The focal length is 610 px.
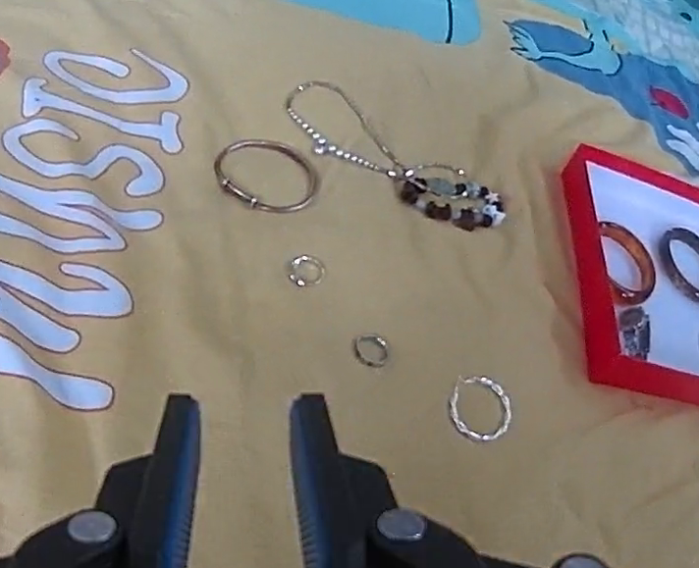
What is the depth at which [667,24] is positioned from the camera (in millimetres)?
831

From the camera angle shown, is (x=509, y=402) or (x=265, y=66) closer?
(x=509, y=402)

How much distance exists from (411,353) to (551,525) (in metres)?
0.132

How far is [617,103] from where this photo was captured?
594 millimetres

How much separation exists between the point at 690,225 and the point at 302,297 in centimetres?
40.0

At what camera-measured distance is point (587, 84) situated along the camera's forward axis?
23.59 inches

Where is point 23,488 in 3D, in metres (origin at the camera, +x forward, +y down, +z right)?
(0.231, 0.095, -0.143)

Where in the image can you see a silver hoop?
(480, 406)

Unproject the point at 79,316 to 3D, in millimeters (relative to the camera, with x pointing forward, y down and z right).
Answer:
(287, 18, -138)

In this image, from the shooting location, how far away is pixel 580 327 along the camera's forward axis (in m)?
0.403

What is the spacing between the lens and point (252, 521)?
0.263 meters

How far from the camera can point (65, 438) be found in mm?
251

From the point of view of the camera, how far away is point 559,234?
1.466ft

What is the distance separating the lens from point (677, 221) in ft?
1.674

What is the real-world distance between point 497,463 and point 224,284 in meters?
0.186

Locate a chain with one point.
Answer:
(333, 129)

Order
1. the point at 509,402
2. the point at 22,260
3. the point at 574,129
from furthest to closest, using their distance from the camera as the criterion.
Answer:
the point at 574,129 > the point at 509,402 > the point at 22,260

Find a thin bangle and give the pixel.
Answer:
(264, 176)

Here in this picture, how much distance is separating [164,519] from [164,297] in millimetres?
246

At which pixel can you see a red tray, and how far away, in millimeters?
(580,223), 439 millimeters

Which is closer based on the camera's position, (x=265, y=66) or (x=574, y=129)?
(x=265, y=66)

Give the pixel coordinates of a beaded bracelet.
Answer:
[456,200]
